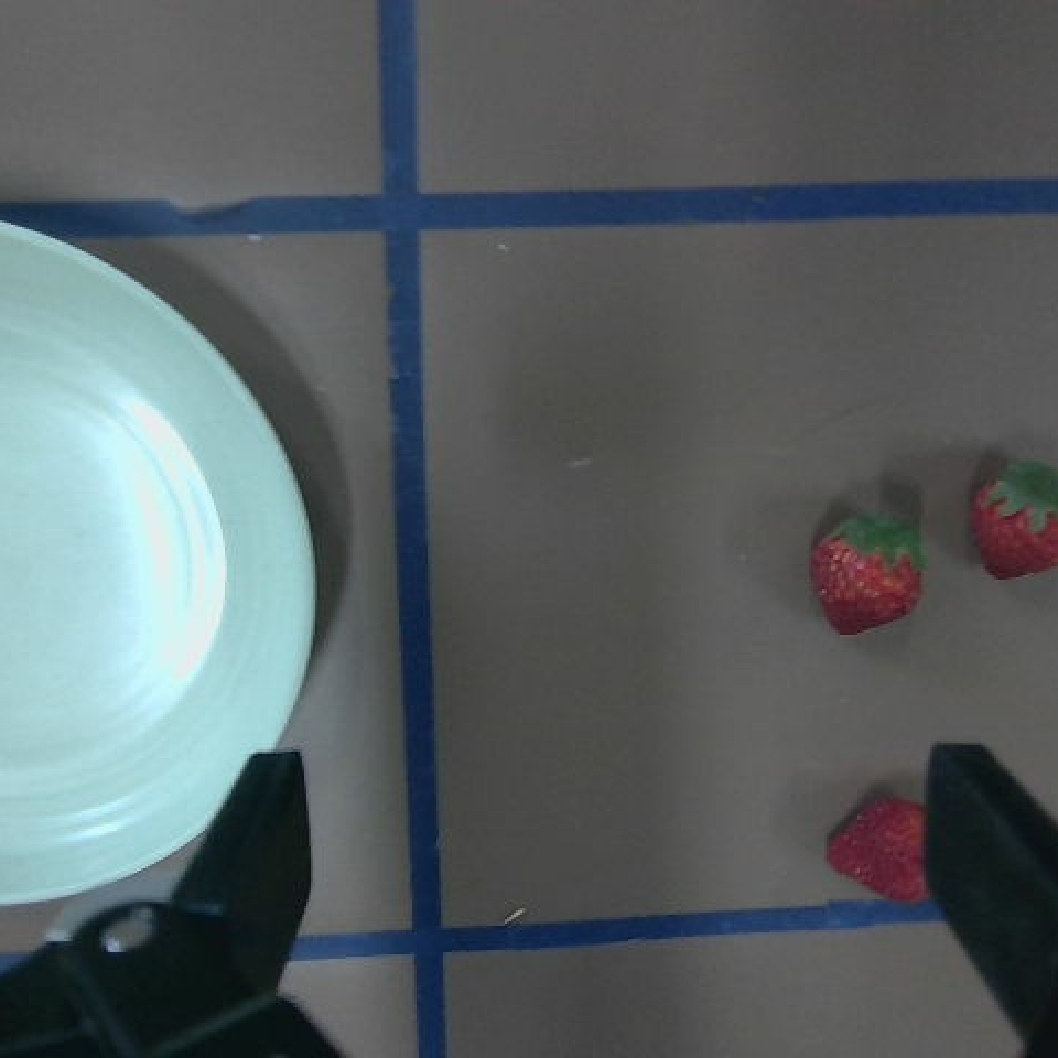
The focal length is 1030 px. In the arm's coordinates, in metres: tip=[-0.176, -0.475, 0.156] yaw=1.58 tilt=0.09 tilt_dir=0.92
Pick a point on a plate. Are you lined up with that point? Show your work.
Plate: pixel (65, 545)
Going straight down, the gripper lands at: (552, 519)
Gap right in the image: about -0.142 m
Gap up in the image: about -0.003 m
Image right, in the arm's axes = (cos(yaw), sin(yaw)) = (cos(1.58), sin(1.58)) = (-0.009, 1.000)
Image up, in the arm's axes = (-sin(yaw), cos(yaw)) = (-1.000, -0.009)
Move = gap right * image right + gap up * image up = -0.142 * (-0.009, 1.000) + (-0.003) * (-1.000, -0.009) = (0.004, -0.142) m
Goal = tip + move = (-0.176, -0.475) + (0.004, -0.142) = (-0.172, -0.617) m
Distance to move = sqrt(0.004^2 + (-0.142)^2) = 0.142 m
Lined up (within 0.02 m)? 0.142 >= 0.02, so no
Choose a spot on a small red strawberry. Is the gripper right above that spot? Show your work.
Small red strawberry: pixel (867, 567)
Going straight down, the gripper lands at: (552, 519)
Gap right in the image: about 0.089 m
Gap up in the image: about -0.011 m
Image right, in the arm's axes = (cos(yaw), sin(yaw)) = (cos(1.58), sin(1.58)) = (-0.009, 1.000)
Image up, in the arm's axes = (-sin(yaw), cos(yaw)) = (-1.000, -0.009)
Move = gap right * image right + gap up * image up = 0.089 * (-0.009, 1.000) + (-0.011) * (-1.000, -0.009) = (0.010, 0.089) m
Goal = tip + move = (-0.176, -0.475) + (0.010, 0.089) = (-0.166, -0.386) m
Distance to move = sqrt(0.010^2 + 0.089^2) = 0.090 m
Lined up (within 0.02 m)? 0.090 >= 0.02, so no
